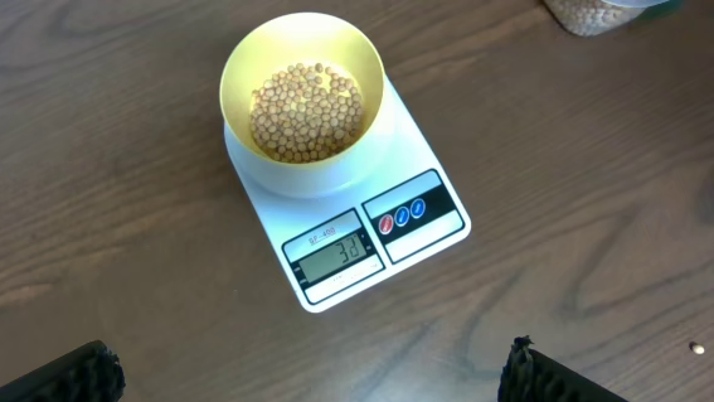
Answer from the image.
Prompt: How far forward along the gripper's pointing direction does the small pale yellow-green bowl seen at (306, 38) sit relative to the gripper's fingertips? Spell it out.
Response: Two hundred seventy-three millimetres.

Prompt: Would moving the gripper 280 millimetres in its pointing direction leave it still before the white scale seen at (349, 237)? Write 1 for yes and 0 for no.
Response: 0

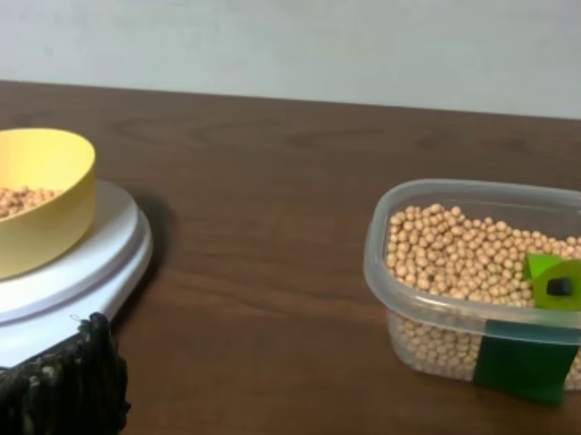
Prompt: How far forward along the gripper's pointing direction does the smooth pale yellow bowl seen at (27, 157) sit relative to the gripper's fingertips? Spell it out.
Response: Two hundred fifty-four millimetres.

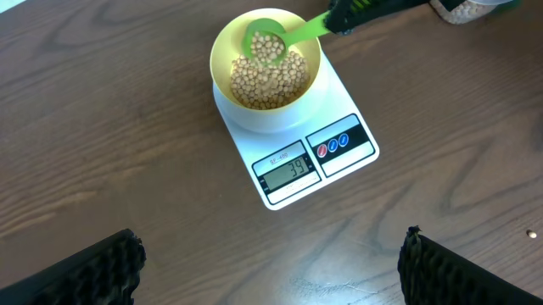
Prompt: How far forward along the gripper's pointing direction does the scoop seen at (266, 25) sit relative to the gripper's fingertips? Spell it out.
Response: Two hundred ten millimetres.

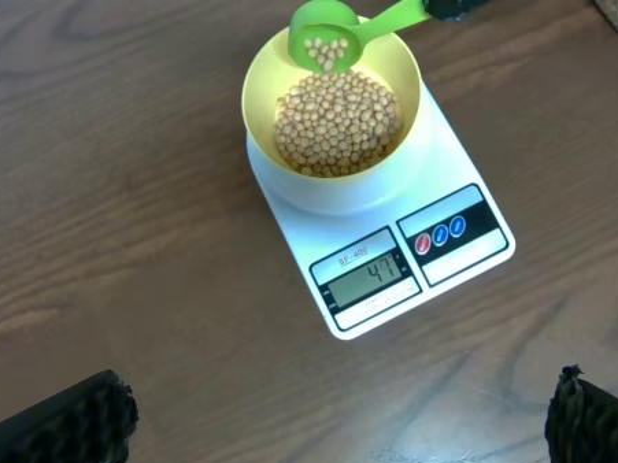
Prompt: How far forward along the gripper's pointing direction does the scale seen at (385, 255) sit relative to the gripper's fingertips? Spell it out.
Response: Two hundred twenty-two millimetres.

